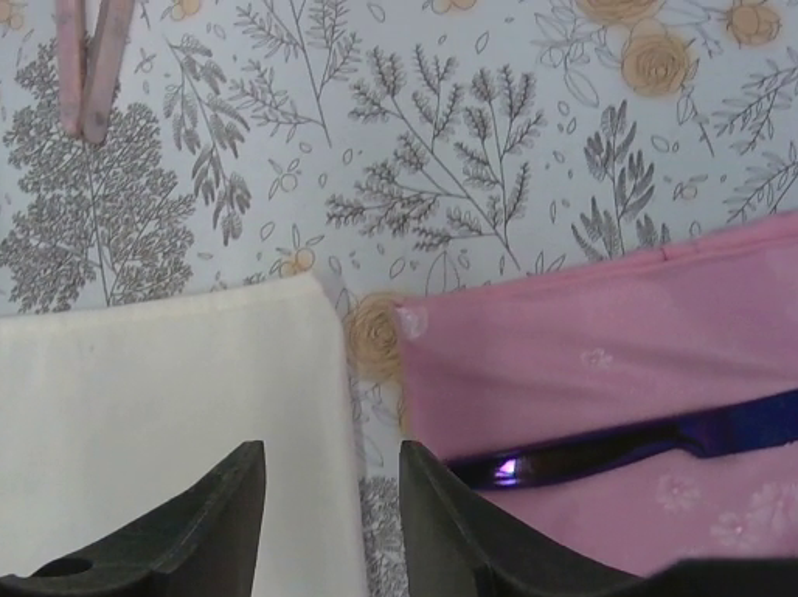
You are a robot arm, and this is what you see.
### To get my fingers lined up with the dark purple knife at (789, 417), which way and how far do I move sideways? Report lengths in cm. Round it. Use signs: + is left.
-17

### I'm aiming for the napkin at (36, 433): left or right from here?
left

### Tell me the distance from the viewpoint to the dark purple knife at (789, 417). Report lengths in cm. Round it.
23

